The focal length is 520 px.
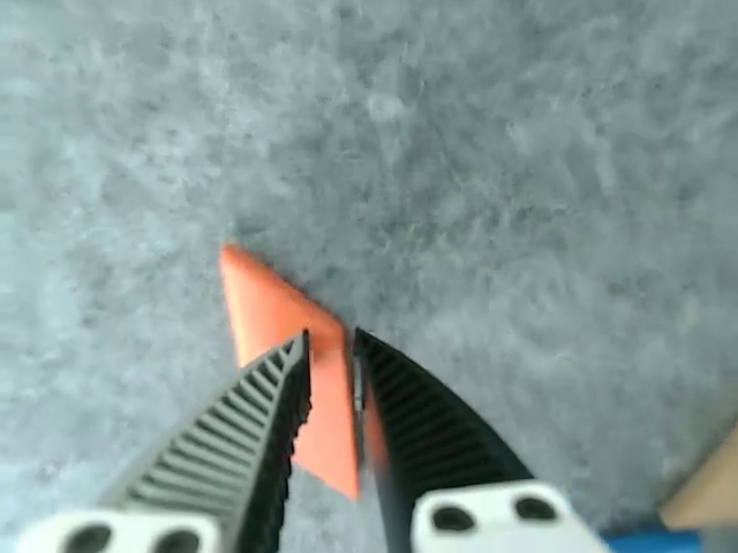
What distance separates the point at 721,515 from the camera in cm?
14.5

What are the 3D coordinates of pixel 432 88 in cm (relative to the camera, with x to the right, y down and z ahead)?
(1.4, -4.2, 11.5)

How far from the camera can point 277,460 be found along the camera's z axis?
92 mm

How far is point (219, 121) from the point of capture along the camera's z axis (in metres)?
0.12

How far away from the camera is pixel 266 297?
0.12 meters

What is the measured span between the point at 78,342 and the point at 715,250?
6.25 inches

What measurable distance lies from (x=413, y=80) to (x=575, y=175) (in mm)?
44

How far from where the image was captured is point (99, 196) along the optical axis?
0.393 ft

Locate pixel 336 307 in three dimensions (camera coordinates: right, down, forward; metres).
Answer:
(-0.008, 0.007, 0.129)

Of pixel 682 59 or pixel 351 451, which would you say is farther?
pixel 351 451

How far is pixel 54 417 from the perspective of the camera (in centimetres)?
13.7

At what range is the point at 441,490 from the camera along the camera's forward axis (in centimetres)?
8.2

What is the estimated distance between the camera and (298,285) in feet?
0.42

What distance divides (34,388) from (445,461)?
0.360ft

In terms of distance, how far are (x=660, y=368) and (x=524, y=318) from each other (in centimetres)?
4.0

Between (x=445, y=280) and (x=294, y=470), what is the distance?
6.8cm

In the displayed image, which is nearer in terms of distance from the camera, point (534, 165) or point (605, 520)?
point (534, 165)

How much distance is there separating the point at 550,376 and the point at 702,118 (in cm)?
7.1

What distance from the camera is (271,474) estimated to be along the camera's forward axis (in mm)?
88

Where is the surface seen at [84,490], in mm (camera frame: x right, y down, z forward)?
(-79, 59, 145)

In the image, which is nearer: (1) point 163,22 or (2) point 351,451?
(1) point 163,22
